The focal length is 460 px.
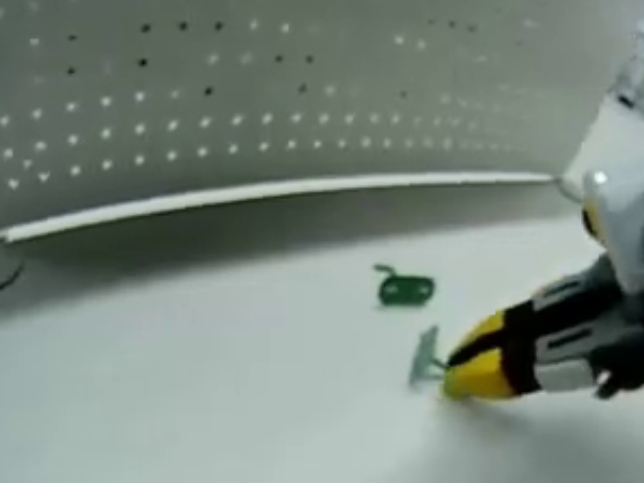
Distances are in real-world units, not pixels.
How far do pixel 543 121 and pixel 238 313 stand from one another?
17.58 inches

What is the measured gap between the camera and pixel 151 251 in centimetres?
33.2

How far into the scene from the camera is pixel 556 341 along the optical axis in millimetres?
221

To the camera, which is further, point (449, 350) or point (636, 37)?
point (636, 37)

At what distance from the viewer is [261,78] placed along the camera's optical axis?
34.2cm

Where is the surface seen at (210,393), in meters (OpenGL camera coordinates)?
(-0.066, -0.083, -0.246)

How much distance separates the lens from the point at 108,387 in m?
0.235

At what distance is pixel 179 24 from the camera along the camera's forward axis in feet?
0.934

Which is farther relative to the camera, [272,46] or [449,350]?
[272,46]

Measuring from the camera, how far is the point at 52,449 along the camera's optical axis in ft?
0.647

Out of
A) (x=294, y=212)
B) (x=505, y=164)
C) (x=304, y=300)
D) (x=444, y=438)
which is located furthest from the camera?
(x=505, y=164)

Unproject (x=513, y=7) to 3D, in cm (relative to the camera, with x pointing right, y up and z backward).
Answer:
(17.4, 24.1, -38.5)

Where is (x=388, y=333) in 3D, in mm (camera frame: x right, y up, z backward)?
(46, -63, -308)

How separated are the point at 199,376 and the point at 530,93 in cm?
45.8

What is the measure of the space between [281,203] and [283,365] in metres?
0.177

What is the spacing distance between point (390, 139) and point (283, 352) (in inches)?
9.84

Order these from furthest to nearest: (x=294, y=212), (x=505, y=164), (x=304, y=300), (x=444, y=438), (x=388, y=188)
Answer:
(x=505, y=164) > (x=388, y=188) > (x=294, y=212) > (x=304, y=300) > (x=444, y=438)

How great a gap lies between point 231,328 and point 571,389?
209mm

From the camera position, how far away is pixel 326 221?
401 mm

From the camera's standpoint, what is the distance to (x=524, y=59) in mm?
438

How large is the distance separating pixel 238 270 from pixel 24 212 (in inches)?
7.24

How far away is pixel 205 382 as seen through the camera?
0.251m

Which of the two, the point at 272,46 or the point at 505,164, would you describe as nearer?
the point at 272,46
